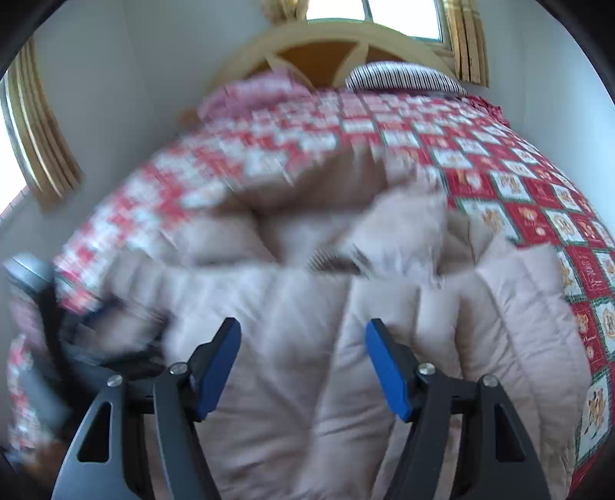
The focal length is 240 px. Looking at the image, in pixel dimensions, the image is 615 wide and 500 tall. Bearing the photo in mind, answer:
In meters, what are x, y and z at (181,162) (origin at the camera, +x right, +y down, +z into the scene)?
(-0.383, -0.323, 0.648)

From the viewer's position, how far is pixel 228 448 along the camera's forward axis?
0.336ft

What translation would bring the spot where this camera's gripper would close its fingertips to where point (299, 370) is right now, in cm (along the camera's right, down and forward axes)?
(-0.1, 2.8, 0.1)

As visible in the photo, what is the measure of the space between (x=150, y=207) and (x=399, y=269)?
0.526 m

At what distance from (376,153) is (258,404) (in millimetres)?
249

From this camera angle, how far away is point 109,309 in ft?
0.624

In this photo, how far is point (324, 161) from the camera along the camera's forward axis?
232mm

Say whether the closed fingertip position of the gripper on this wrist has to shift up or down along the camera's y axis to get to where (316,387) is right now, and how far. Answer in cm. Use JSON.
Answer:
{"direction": "down", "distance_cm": 3.7}

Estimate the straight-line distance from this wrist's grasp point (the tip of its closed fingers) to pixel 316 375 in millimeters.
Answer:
32

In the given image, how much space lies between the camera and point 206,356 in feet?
0.270

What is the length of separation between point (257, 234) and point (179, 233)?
4.54 inches

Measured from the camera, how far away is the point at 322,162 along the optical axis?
232mm

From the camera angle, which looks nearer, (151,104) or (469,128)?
(469,128)

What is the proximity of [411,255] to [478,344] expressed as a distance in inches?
3.32

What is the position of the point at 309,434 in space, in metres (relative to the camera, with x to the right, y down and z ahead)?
(0.006, 0.097, 0.107)

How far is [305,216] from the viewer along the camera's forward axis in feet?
0.886

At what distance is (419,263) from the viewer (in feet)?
0.532

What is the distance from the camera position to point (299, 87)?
3.400 feet

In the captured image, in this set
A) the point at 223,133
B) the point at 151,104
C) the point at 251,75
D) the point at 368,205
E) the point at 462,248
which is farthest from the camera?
the point at 151,104

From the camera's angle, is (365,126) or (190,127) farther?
(190,127)

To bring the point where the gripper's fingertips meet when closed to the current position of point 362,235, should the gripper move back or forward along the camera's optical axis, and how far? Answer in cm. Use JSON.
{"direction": "forward", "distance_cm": 6.7}

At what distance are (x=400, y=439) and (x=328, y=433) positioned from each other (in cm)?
4.0

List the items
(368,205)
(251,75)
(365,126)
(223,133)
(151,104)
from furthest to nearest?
(151,104) > (251,75) > (223,133) > (365,126) > (368,205)

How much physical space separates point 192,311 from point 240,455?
12.1 cm

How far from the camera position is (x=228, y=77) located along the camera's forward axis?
1.234 meters

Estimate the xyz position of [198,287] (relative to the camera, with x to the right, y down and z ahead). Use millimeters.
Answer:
(-87, 22, 190)

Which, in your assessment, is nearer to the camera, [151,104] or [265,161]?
[265,161]
